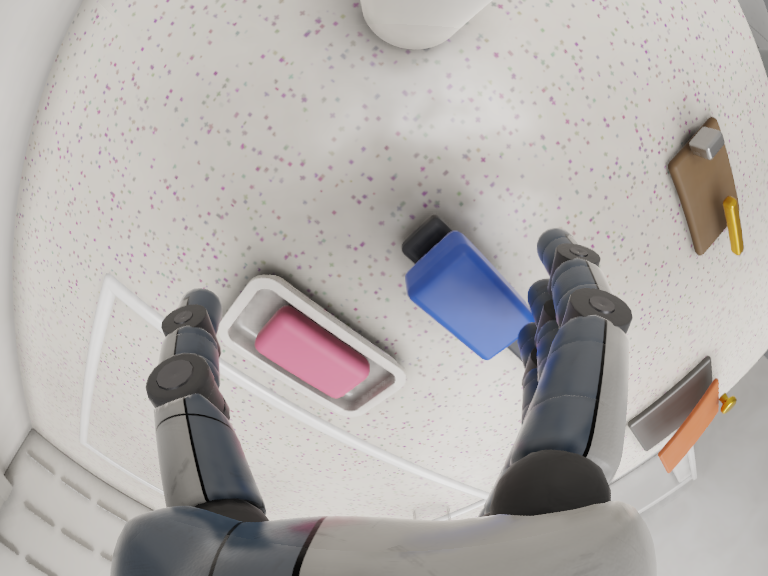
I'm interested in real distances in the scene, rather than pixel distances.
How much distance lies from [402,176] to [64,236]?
0.903 ft

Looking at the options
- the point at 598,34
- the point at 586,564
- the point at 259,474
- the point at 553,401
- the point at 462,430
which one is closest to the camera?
the point at 586,564

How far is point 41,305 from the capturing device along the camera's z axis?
22.0 cm

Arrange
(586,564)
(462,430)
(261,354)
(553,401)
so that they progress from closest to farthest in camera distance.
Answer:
(586,564) < (553,401) < (261,354) < (462,430)

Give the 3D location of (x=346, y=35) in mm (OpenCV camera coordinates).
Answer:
(-19, -130, 139)

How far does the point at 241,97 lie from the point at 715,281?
16.72 inches

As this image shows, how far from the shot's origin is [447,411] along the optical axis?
0.28 metres

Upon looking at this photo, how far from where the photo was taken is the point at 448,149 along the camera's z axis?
0.563ft

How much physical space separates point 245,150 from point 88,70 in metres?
0.14

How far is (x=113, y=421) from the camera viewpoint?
312mm

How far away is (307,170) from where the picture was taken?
0.579ft

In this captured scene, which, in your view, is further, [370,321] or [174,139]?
[370,321]

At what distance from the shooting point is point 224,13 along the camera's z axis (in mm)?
126

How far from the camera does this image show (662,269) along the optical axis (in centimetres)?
21.1

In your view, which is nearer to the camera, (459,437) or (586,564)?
(586,564)

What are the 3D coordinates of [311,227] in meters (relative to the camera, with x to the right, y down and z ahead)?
(-0.043, -0.036, 0.194)

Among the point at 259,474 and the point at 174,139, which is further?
the point at 259,474

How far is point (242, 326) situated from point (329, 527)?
0.708 ft

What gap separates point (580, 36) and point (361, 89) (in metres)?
0.13

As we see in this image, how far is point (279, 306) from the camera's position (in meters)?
0.22

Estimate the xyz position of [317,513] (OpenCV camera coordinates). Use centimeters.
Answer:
(-9.8, 33.1, 41.0)

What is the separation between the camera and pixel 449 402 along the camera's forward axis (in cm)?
27.5

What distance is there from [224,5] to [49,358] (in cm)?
42.7
